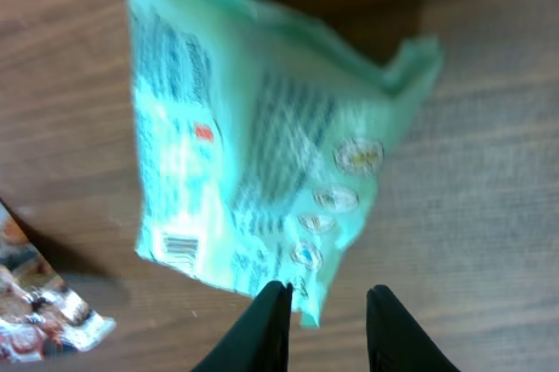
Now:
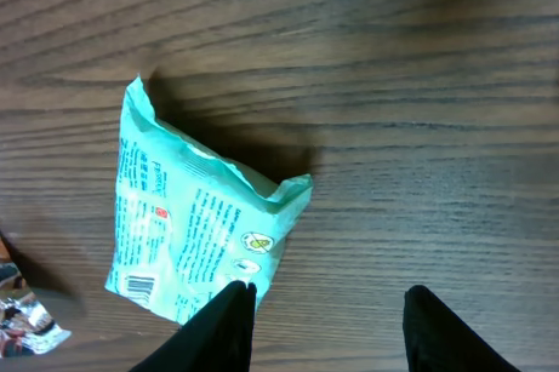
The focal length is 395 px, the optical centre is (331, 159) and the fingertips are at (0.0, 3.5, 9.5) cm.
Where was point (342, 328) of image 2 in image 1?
[459, 277]
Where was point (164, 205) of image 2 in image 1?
[207, 118]
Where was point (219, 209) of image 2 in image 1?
[299, 106]
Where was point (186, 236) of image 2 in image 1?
[246, 160]
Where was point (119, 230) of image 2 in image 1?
[146, 168]
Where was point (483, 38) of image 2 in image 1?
out of view
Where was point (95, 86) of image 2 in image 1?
out of view
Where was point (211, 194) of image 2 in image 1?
[286, 82]
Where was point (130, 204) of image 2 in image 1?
[156, 124]
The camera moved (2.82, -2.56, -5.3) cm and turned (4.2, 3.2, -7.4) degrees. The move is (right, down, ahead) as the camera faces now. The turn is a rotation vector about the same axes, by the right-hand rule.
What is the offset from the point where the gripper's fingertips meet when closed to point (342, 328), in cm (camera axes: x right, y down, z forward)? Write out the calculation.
In image 1: (459, 277)
Lens distortion: small
Without the rotation = (459, 277) rotated by (-4.2, -3.2, 7.4) degrees = (420, 322)
Shift in x = 420 - 342 = 78 px
Pixels from centre = 420 - 331 = 89 px
Depth = (focal length * move right - pixels from centre * move ahead) / shift = (395 * 2.82 - 89 * (-5.3)) / 78 = (1113.9 - (-471.7)) / 78 = 1585.6 / 78 = 20.3 cm
Right of the camera = (x - centre x) * depth / focal length = (342 - 331) * 20.3 / 395 = 0.6 cm
Down from the camera = (y - centre y) * depth / focal length = (328 - 159) * 20.3 / 395 = 8.7 cm
Offset = (right, down, depth) - fingertips = (0.6, 8.7, 20.3) - (0.0, 3.5, 9.5) = (0.6, 5.2, 10.8) cm
Is that point where the fingertips would close? no
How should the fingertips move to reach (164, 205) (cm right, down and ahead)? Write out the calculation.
In image 1: (207, 118)
Lens distortion: small
Without the rotation = (207, 118) rotated by (-4.2, -3.2, 7.4) degrees = (188, 129)
Shift in y = 129 - 205 = -76 px
Pixels from centre = 129 - 159 = -30 px
Depth = (focal length * move down - pixels from centre * move ahead) / shift = (395 * (-2.56) - (-30) * (-5.3)) / (-76) = (-1011.2 - 159) / (-76) = -1170.2 / (-76) = 15.4 cm
Right of the camera = (x - centre x) * depth / focal length = (164 - 331) * 15.4 / 395 = -6.5 cm
Down from the camera = (y - centre y) * depth / focal length = (205 - 159) * 15.4 / 395 = 1.8 cm
Offset = (right, down, depth) - fingertips = (-6.5, 1.8, 15.4) - (0.0, 3.5, 9.5) = (-6.5, -1.7, 5.9) cm
Is that point where the fingertips would close? no
